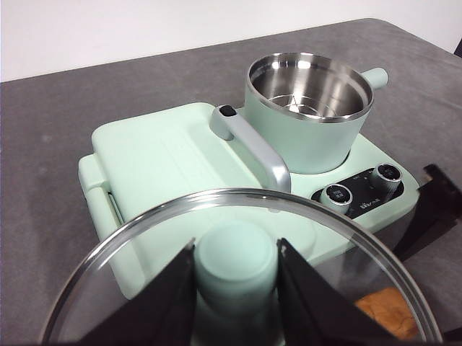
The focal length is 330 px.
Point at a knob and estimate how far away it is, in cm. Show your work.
Position in the image: (336, 197)
Endpoints: (322, 190), (350, 203)
Size in pixels = sqrt((350 - 322)^2 + (203 - 190)^2) = 31 px
True size ≈ 3.2 cm
Distance from the camera = focal length * true size / size in pixels = 330 * 3.2 / 31 = 34.1 cm
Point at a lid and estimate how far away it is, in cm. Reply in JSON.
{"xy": [358, 267], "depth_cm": 16.9}
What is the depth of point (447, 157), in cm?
55.1
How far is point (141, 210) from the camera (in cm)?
31.3
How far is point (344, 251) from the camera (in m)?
0.17
